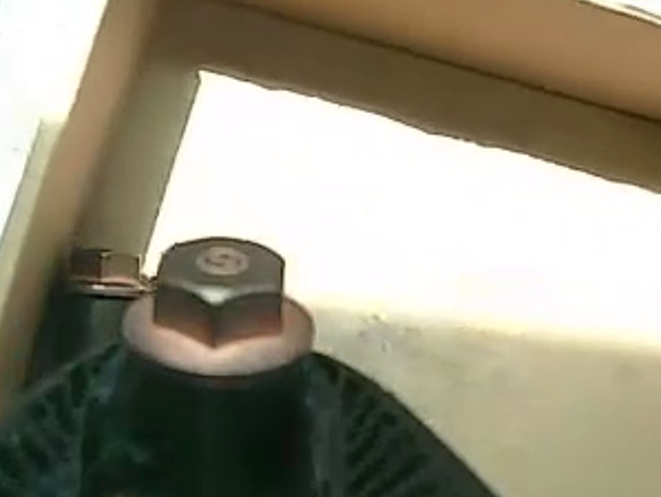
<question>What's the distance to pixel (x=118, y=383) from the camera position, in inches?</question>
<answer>4.5</answer>
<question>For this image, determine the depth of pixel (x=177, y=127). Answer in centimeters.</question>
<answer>22.1</answer>
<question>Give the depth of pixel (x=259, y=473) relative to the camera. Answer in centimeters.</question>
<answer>11.3</answer>
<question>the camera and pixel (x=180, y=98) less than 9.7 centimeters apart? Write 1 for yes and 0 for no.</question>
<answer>0</answer>
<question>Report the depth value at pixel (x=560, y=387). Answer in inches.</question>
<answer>8.9</answer>
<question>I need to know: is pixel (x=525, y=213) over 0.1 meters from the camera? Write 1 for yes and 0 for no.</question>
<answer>1</answer>
